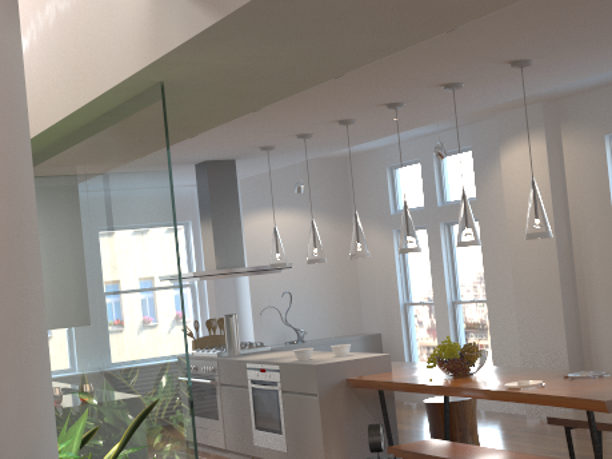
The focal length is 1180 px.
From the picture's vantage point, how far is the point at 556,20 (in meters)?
5.39

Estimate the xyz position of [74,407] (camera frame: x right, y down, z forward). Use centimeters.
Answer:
(-118, 91, 625)

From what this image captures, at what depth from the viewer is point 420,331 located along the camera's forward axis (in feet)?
40.3

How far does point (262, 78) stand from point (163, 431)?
1493 mm

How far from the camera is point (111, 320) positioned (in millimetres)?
5501

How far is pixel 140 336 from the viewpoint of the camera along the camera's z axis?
511cm

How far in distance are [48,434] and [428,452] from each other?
3.45 m

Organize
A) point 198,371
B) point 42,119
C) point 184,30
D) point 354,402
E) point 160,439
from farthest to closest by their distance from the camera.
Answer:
point 198,371 → point 354,402 → point 42,119 → point 160,439 → point 184,30

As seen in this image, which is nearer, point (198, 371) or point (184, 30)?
point (184, 30)

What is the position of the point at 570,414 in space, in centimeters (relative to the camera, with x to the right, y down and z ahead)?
(172, 121, 759)

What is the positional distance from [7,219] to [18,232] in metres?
0.05

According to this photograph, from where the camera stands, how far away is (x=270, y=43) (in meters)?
4.07

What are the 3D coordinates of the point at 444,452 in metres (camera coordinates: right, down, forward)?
(0.78, 1.26, 6.64)

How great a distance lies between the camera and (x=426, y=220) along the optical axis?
11876 millimetres

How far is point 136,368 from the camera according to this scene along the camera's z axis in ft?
17.1

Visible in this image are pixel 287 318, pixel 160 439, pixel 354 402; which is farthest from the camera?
pixel 287 318

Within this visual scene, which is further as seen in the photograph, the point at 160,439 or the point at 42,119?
the point at 42,119

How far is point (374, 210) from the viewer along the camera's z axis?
12868 mm

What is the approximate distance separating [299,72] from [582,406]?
7.91 ft

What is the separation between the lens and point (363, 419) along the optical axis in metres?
8.40

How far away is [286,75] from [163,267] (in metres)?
0.90

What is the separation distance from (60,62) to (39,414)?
2207 millimetres

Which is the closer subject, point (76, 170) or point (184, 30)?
point (184, 30)
